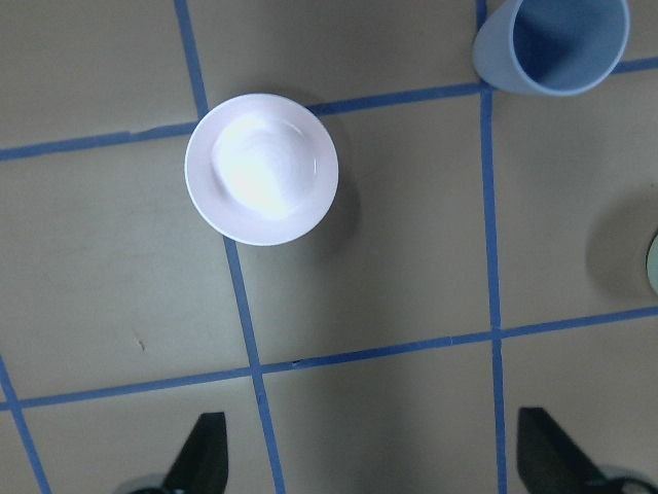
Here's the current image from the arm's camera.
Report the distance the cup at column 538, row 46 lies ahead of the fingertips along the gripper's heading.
0.256 m
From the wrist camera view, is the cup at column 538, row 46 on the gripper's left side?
no
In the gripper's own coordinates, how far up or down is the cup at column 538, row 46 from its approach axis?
up by 0.196 m
